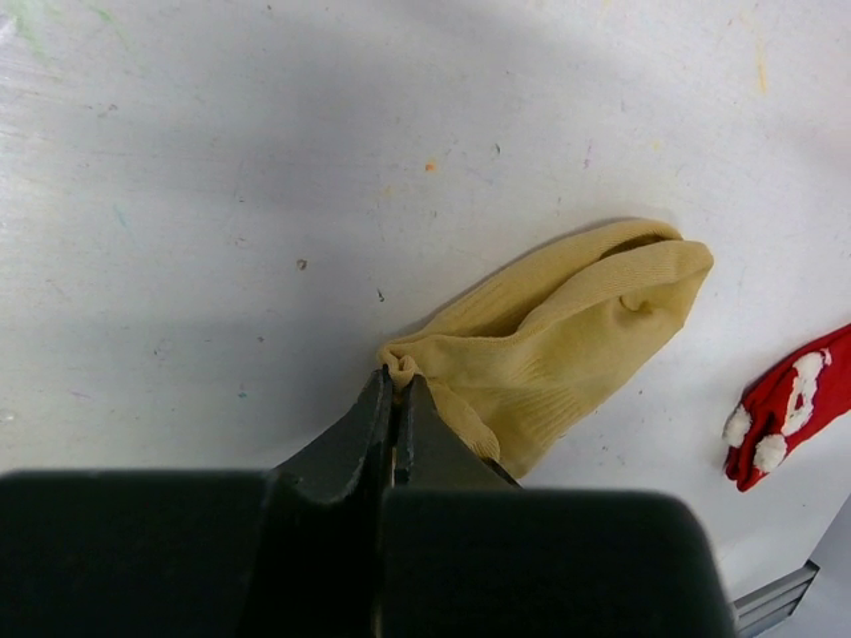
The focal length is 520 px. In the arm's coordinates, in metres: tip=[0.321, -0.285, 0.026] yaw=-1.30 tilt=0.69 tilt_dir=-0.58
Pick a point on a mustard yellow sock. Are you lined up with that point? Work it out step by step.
Mustard yellow sock: pixel (533, 348)
Spot straight below the gripper: (386, 367)
Gap right in the picture ≈ 0.044 m
Gap up in the picture ≈ 0.002 m
Picture right, in the arm's axes = (cos(yaw), sin(yaw)) = (cos(-1.30), sin(-1.30)) = (0.267, -0.964)
Picture up, in the arm's axes = (-sin(yaw), cos(yaw)) = (0.964, 0.267)
Move = gap right × picture right + gap up × picture up = 0.044 × (0.267, -0.964) + 0.002 × (0.964, 0.267) = (0.014, -0.042) m
Goal = tip + move = (0.321, -0.285) + (0.014, -0.042) = (0.335, -0.327) m
Distance to move = √(0.014² + (-0.042)²) = 0.044 m
Lined up (within 0.02 m)? 0.044 ≥ 0.02, so no
